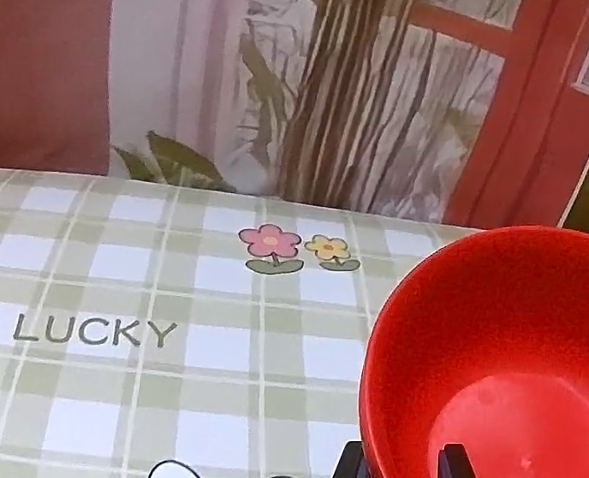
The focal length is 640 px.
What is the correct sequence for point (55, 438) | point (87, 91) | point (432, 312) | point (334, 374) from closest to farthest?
point (432, 312) < point (55, 438) < point (334, 374) < point (87, 91)

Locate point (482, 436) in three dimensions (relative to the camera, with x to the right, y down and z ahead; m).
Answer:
(0.058, 0.062, 0.191)

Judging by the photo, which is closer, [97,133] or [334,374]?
[334,374]

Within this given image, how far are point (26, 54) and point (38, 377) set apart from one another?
237 millimetres

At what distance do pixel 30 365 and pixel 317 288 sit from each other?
176 mm

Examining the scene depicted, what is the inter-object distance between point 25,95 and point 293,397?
0.986 ft

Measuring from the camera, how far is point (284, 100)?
1.495ft

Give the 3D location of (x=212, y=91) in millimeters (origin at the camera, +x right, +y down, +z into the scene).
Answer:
(-60, -105, 450)

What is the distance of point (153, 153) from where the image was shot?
0.485m

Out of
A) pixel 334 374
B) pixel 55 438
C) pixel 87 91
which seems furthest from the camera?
pixel 87 91

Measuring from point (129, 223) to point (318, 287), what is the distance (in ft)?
0.431

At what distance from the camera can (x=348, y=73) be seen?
0.439m

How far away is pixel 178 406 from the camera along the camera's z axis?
30.3 cm

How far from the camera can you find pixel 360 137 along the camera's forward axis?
1.560ft

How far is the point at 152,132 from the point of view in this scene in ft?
1.546

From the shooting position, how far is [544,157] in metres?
0.476

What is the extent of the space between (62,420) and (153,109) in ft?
0.815

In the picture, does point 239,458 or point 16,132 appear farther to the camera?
point 16,132

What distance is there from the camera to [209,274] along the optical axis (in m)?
0.387

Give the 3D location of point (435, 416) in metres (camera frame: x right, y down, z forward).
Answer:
(0.043, 0.055, 0.191)

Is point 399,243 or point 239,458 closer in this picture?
point 239,458

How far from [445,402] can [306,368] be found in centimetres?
14.9

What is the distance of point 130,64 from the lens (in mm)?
431
